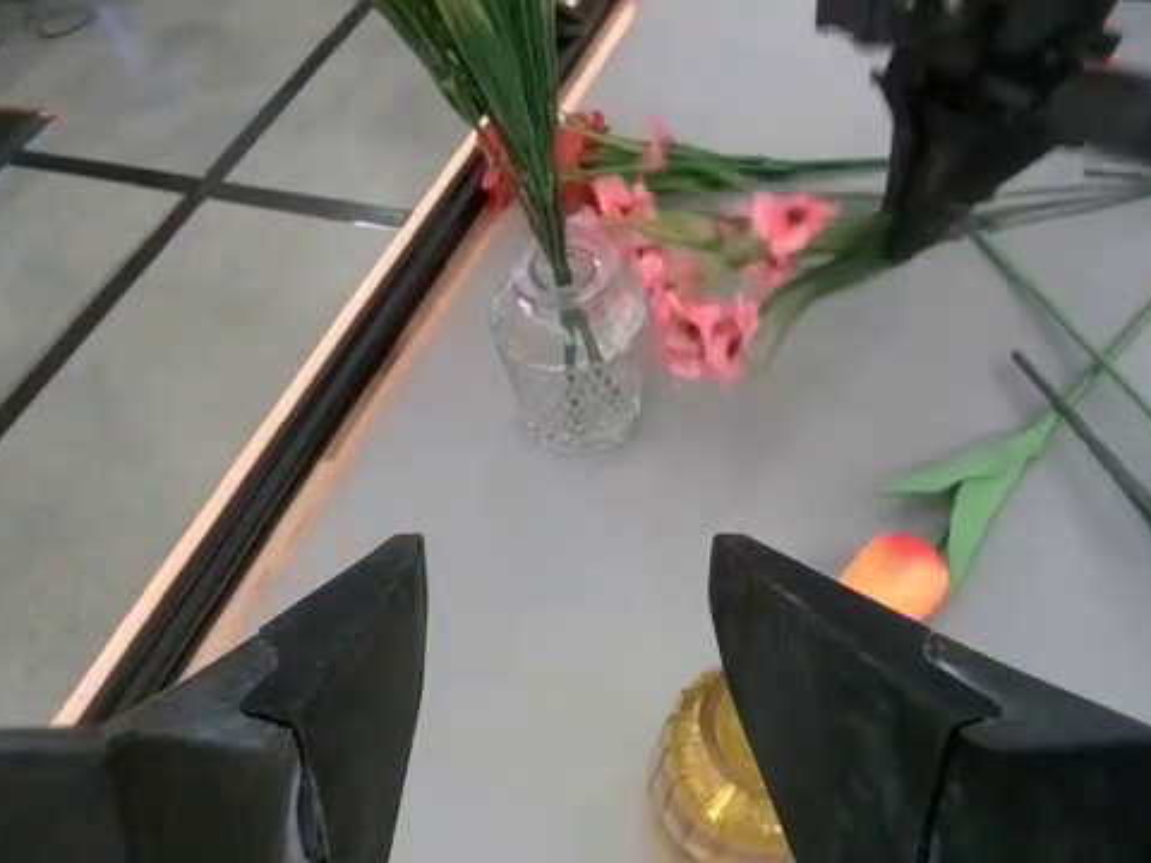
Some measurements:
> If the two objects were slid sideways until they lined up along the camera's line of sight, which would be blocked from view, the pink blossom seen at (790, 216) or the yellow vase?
The pink blossom.
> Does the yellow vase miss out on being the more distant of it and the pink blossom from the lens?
Yes.
